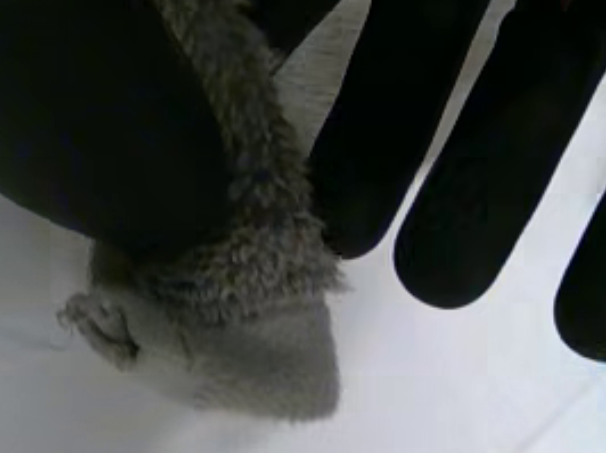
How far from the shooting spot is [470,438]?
0.951ft

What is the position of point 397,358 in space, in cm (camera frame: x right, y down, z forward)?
(3.0, 4.1, 27.7)

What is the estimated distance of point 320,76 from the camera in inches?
11.08

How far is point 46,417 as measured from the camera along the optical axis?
8.23 inches

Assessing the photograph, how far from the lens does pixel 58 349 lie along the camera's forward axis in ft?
0.703

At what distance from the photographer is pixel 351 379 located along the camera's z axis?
0.266 metres

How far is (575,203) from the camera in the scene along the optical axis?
34.9 centimetres

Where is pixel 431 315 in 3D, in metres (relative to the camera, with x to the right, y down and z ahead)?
(0.042, 0.029, 0.290)

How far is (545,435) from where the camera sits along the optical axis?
12.29 inches

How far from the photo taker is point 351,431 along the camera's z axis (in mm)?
261

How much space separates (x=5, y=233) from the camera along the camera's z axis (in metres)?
0.213
